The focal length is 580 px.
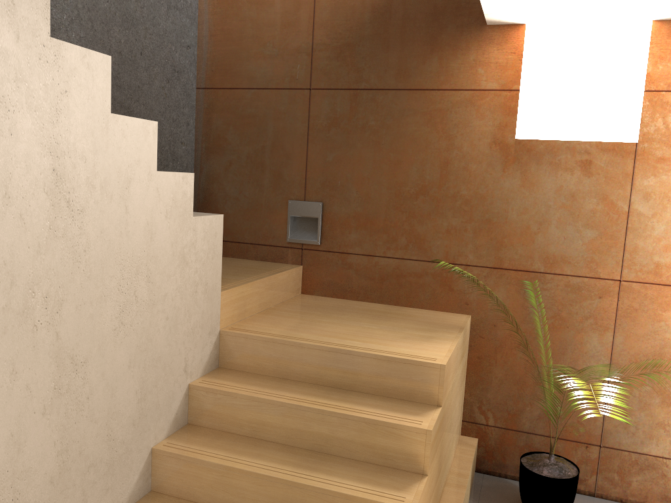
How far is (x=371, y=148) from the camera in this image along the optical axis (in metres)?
3.41

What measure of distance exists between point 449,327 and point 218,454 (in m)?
1.34

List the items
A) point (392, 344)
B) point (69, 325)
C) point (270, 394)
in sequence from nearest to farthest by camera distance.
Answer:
1. point (69, 325)
2. point (270, 394)
3. point (392, 344)

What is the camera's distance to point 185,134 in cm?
368

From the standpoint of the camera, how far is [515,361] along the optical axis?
10.7ft

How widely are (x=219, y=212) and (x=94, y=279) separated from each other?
1918 millimetres

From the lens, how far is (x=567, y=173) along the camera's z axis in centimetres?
308

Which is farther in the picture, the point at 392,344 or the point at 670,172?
the point at 670,172

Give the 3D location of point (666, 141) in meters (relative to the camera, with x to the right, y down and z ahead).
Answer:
(1.66, -0.55, 2.92)

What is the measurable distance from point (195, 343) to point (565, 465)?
1929mm

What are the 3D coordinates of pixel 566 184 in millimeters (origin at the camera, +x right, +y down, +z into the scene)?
(1228, -357, 3090)

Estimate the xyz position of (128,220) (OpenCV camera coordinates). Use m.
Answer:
(-0.72, -0.11, 2.02)

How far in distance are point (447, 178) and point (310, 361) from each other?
137 cm

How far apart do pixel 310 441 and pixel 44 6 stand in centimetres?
176

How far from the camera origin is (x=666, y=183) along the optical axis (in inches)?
116

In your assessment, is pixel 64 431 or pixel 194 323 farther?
pixel 194 323

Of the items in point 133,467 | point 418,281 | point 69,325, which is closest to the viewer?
point 69,325

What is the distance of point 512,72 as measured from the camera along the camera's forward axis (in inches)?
123

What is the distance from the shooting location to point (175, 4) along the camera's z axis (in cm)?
347

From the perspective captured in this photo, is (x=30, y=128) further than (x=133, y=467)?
No

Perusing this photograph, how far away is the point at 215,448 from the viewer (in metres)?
2.31

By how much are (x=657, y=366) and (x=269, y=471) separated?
2.13m

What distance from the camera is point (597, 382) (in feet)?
10.3
